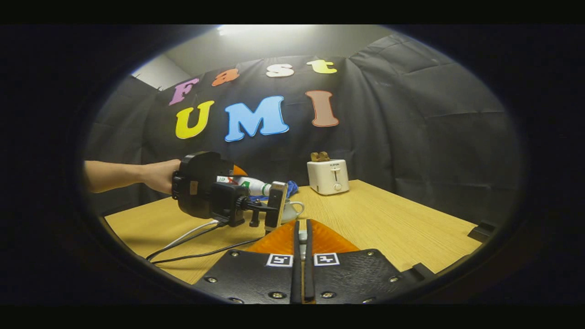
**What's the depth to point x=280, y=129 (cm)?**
about 69.2 cm

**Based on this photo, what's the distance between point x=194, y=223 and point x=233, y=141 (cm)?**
about 54.7 cm

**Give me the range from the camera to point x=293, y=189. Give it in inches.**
about 25.5 in

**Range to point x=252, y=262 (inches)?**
about 2.4 in

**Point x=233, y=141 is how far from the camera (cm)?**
about 70.7 cm

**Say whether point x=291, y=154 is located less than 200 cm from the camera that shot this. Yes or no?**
yes

